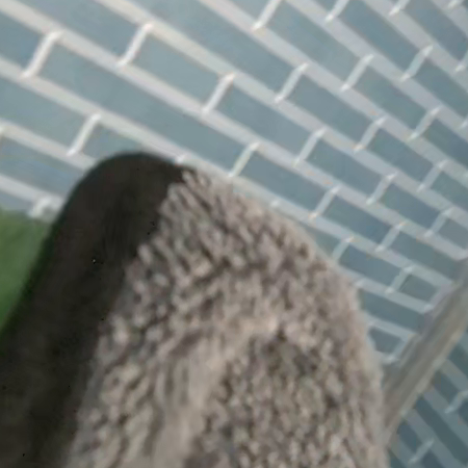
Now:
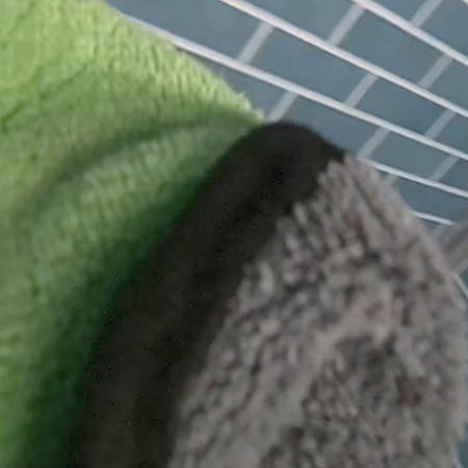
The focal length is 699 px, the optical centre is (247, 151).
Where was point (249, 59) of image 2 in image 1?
hidden
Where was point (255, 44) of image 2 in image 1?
hidden
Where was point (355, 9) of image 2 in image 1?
hidden
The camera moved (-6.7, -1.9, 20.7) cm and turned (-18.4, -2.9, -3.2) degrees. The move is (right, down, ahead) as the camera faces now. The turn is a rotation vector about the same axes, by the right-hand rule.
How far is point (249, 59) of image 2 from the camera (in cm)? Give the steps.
Same point in image 1: hidden, so can't triangulate
Depth by eye ≈ 49.5 cm
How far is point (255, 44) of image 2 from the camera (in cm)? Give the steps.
Same point in image 1: hidden, so can't triangulate
Depth by eye ≈ 48.6 cm
